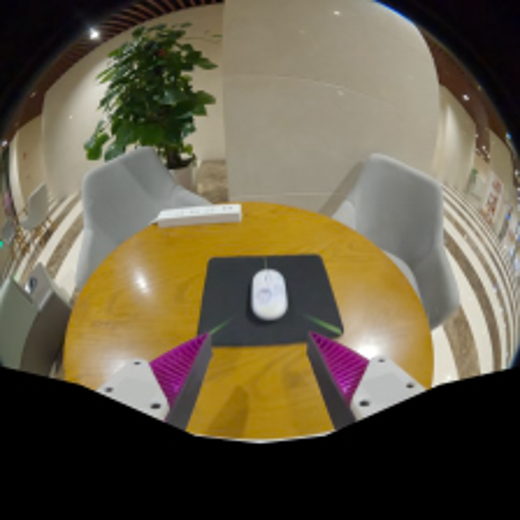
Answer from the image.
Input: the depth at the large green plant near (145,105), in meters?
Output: That's 0.920 m.
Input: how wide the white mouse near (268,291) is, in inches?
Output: I'd estimate 2.2 in.
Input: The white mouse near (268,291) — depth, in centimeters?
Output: That's 34.7 cm.
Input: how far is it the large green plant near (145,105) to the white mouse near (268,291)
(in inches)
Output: I get 60.0 in.
